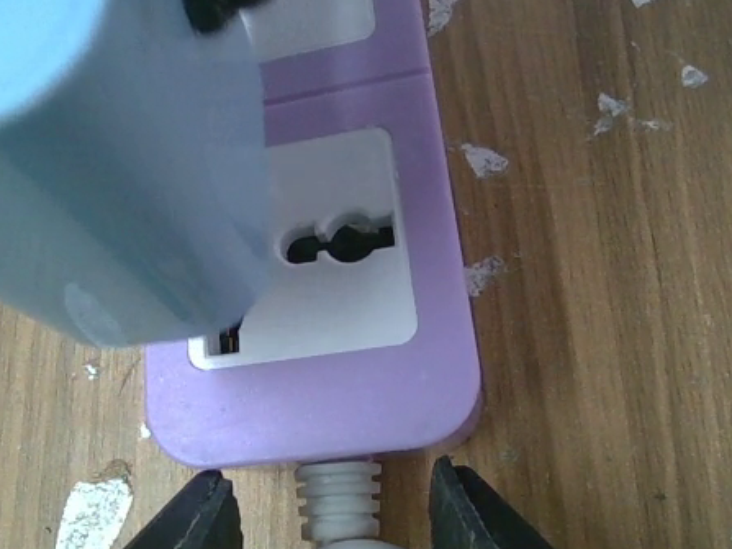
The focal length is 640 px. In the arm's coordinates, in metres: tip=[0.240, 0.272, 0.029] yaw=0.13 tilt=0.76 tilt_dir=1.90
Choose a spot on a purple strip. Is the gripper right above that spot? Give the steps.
Purple strip: pixel (364, 413)
Spot straight below the gripper: (336, 504)
Gap right in the picture ≈ 0.007 m
Gap up in the picture ≈ 0.012 m
Picture right, in the arm's axes = (cos(yaw), sin(yaw)) = (cos(0.13), sin(0.13)) = (0.992, 0.130)
Picture up, in the arm's axes = (-sin(yaw), cos(yaw)) = (-0.130, 0.992)
Move = gap right × picture right + gap up × picture up = 0.007 × (0.992, 0.130) + 0.012 × (-0.130, 0.992) = (0.005, 0.013) m
Goal = tip + move = (0.240, 0.272) + (0.005, 0.013) = (0.245, 0.285) m
Length of the move = √(0.005² + 0.013²) = 0.014 m
Lined up (within 0.02 m)? 0.014 < 0.02, so yes
